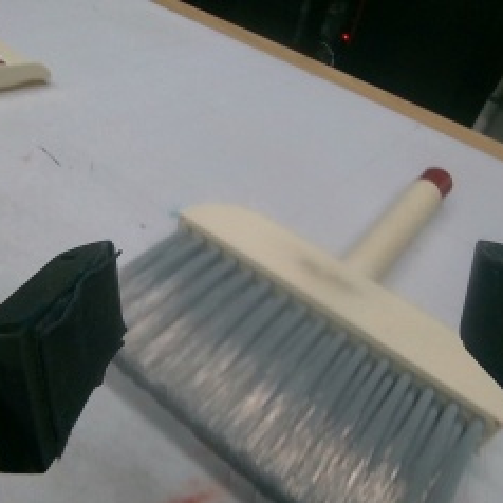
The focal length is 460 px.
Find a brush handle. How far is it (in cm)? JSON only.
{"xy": [373, 256], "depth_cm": 23.0}
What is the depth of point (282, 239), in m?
0.214
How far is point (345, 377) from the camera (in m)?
0.174
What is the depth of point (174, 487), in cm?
14.8
